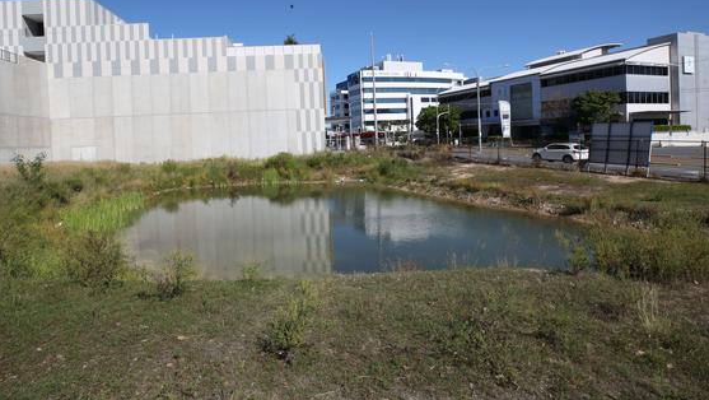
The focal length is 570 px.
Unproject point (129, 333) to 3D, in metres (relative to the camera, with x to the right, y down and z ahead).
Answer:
(-2.49, 1.47, 6.24)

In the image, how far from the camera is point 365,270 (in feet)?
43.0

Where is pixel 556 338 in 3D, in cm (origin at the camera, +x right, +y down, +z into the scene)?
(205, 140, 592)

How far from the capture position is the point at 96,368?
525 centimetres

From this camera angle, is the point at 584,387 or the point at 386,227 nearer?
the point at 584,387

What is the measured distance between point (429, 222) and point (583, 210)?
18.0 ft

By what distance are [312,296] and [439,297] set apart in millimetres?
1714

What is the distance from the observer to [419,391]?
195 inches

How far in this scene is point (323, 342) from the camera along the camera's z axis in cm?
606

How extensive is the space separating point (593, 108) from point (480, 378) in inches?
2542

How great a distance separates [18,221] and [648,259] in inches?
587

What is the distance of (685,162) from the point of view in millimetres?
33526

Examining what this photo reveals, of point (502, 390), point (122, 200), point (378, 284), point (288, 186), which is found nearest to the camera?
point (502, 390)

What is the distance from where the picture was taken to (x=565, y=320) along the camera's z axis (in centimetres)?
640

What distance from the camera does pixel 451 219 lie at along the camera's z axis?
21.8m

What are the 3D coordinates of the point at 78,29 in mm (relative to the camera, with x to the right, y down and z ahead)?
(-25296, -15562, 50940)

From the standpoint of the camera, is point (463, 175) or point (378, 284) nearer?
point (378, 284)

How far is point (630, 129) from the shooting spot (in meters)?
26.7

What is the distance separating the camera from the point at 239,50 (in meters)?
51.7

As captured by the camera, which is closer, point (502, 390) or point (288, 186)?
point (502, 390)

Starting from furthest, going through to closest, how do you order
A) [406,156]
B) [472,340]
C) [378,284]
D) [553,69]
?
[553,69]
[406,156]
[378,284]
[472,340]

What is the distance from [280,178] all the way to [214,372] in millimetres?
37265

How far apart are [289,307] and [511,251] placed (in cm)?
991
